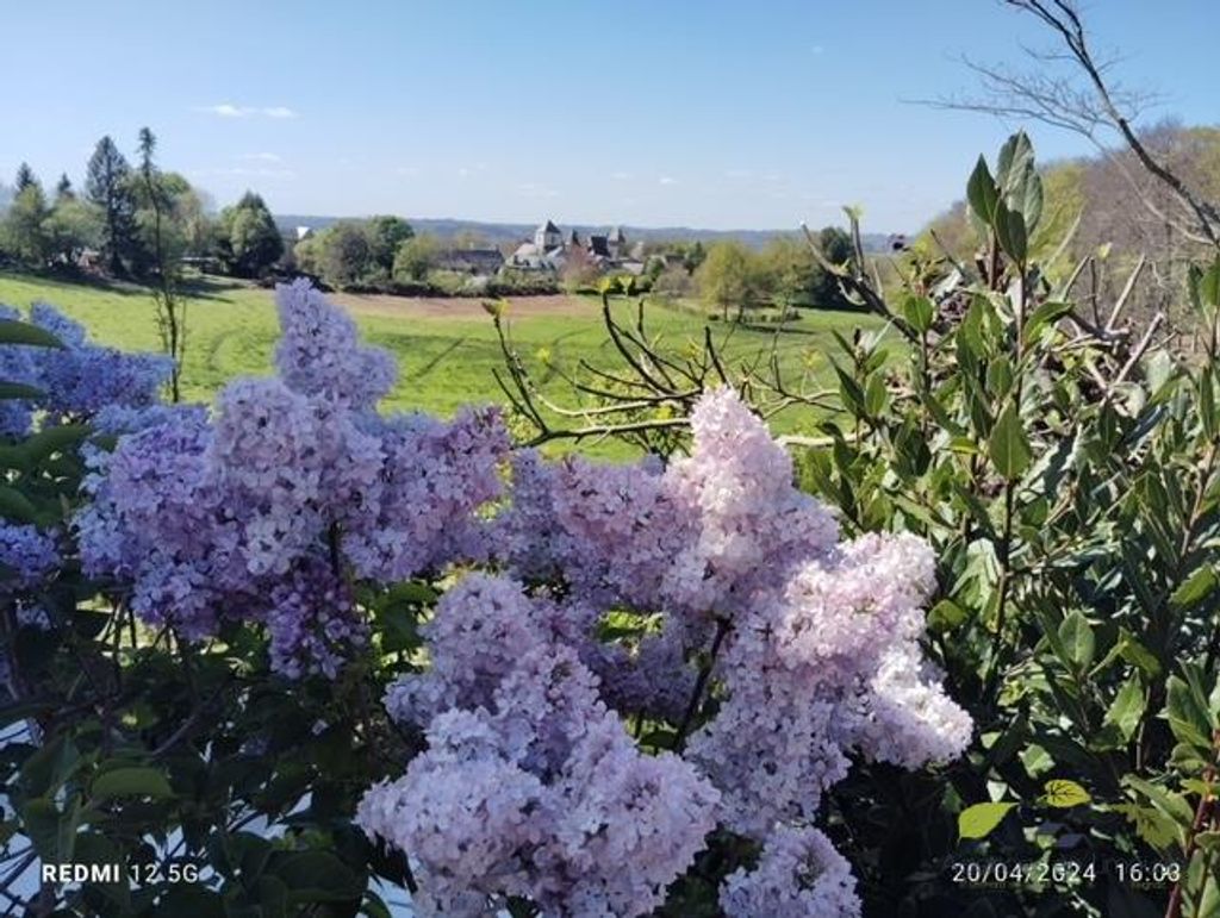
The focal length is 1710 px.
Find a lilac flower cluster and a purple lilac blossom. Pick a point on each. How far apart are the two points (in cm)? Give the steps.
Lilac flower cluster: pixel (714, 609), depth ≈ 110.2 cm
Purple lilac blossom: pixel (286, 493), depth ≈ 106.6 cm
Difference across the image ≈ 27.9 cm
Depth difference = 110.2 − 106.6 = 3.6 cm
Straight-line distance = √(difference across the image² + depth difference²) = √(27.9² + 3.6²) = 28.1 cm
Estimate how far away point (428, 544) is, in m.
1.102
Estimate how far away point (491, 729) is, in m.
1.041
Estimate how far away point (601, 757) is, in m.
1.031
